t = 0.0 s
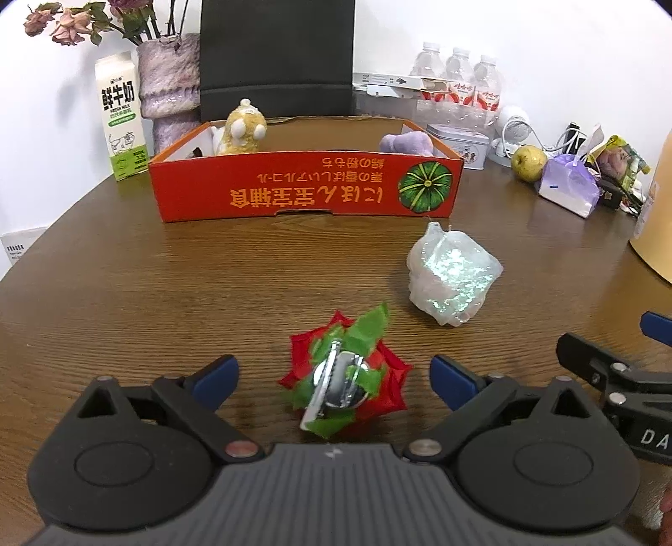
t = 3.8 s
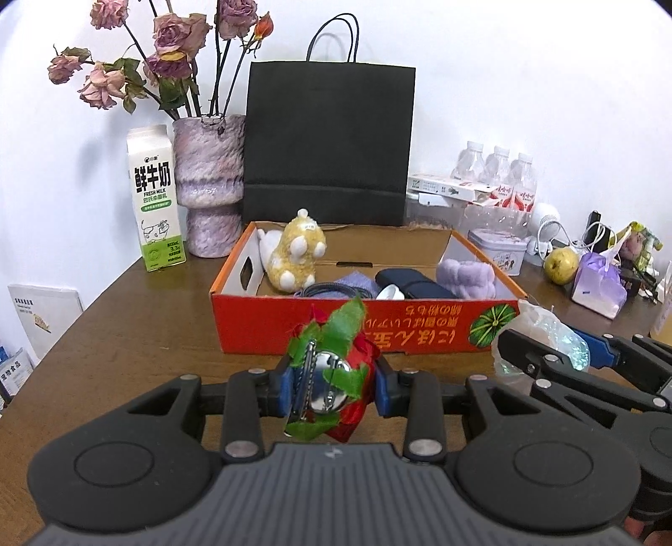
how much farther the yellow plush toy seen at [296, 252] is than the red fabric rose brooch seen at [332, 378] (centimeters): 25.1
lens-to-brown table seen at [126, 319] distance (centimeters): 33.7
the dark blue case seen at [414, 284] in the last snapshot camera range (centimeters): 37.5
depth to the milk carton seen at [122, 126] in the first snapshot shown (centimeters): 39.5
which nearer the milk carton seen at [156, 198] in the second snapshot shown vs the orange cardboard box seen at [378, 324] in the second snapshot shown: orange cardboard box
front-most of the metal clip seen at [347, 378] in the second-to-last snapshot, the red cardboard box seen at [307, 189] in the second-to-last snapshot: metal clip
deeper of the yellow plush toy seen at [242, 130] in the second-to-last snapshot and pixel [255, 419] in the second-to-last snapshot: yellow plush toy seen at [242, 130] in the second-to-last snapshot
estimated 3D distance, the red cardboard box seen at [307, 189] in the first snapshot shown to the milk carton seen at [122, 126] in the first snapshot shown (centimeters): 38.9
